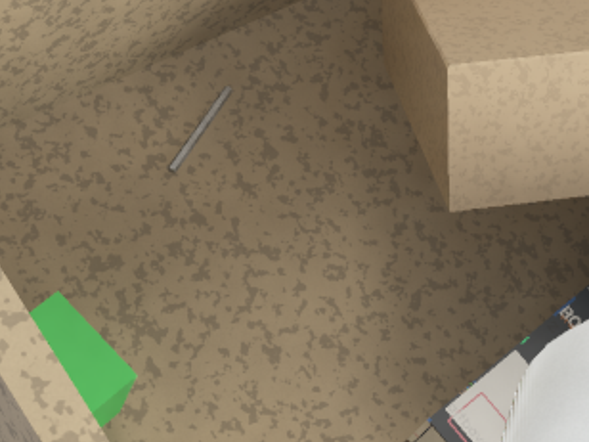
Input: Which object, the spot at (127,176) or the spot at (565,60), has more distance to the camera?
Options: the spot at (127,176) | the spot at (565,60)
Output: the spot at (127,176)
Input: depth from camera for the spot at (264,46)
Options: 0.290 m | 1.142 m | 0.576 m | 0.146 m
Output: 0.576 m
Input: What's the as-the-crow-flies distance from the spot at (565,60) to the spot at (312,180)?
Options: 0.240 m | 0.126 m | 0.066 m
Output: 0.126 m
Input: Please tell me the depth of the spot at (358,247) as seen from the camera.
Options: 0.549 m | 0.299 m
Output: 0.549 m
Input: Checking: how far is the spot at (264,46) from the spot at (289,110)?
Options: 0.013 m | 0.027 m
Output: 0.027 m
